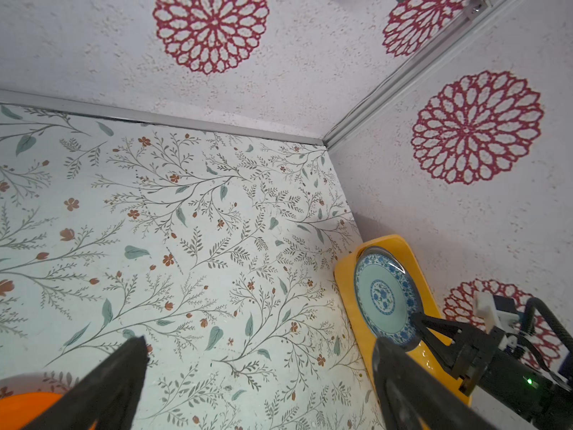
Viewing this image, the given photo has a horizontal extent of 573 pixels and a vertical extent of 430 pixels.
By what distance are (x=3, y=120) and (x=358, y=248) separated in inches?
23.47

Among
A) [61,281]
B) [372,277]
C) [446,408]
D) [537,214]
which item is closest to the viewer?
[446,408]

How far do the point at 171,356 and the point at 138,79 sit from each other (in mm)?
407

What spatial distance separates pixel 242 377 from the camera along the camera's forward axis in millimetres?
348

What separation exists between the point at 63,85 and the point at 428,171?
2.409 feet

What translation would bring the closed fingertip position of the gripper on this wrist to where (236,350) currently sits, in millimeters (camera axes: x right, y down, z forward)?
(-64, 141, 263)

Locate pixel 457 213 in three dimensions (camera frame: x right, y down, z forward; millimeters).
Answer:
(371, -4, 575)

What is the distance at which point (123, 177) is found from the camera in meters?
0.34

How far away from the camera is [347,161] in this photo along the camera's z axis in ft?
2.49

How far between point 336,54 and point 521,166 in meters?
0.40

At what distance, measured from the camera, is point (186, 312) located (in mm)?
331

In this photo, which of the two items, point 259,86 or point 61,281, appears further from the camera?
point 259,86

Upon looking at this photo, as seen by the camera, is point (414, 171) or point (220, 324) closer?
point (220, 324)

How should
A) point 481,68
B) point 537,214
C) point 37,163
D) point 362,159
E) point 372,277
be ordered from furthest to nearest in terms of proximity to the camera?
point 362,159 > point 481,68 > point 537,214 > point 372,277 > point 37,163

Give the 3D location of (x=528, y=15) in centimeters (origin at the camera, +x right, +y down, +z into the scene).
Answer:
(42.2, -32.8, 47.7)

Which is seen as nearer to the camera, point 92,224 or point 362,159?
point 92,224

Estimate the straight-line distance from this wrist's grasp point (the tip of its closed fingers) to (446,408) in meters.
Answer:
0.06

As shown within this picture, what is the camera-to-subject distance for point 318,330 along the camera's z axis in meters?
0.46

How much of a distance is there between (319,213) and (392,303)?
9.32 inches

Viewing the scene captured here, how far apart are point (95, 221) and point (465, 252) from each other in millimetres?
702

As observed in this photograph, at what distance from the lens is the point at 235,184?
0.47 metres

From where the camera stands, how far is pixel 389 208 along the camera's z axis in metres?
0.68

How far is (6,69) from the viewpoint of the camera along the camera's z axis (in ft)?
0.93

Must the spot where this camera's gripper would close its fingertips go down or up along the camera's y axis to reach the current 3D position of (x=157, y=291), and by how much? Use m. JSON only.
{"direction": "down", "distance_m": 0.050}

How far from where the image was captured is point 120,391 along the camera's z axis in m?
0.07

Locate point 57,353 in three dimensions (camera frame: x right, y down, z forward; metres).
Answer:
(-0.249, 0.142, 0.234)

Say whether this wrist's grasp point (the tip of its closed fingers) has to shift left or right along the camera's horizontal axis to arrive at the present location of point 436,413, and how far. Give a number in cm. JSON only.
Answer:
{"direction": "right", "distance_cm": 5.0}
